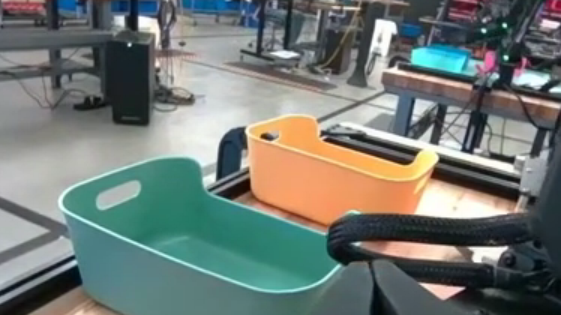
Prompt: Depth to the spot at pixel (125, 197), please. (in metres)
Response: about 0.41 m

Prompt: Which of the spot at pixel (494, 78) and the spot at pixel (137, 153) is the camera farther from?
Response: the spot at pixel (137, 153)

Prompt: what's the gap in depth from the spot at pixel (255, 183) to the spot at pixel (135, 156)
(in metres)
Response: about 2.48 m

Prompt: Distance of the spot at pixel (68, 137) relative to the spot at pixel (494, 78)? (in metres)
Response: about 2.61 m

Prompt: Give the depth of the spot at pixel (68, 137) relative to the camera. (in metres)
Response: about 3.23 m

